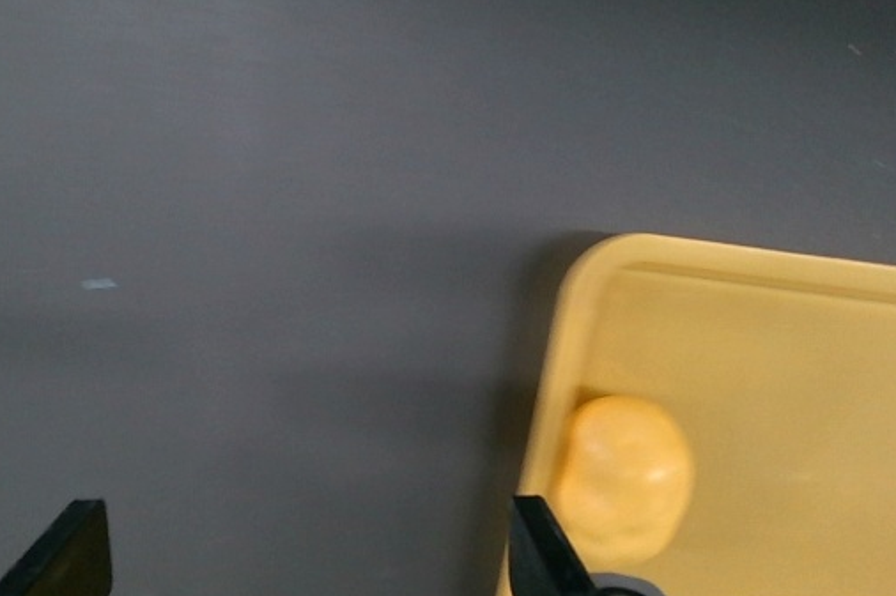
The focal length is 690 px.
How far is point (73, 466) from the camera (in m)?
0.410
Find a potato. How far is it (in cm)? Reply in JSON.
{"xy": [627, 476], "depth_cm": 34.7}
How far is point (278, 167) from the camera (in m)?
0.363
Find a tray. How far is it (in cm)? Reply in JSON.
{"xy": [810, 331], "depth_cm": 37.0}
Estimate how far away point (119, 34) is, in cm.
35.0
